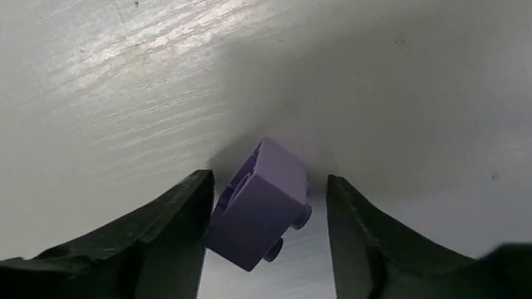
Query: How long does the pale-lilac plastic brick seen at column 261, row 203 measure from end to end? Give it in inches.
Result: 1.6
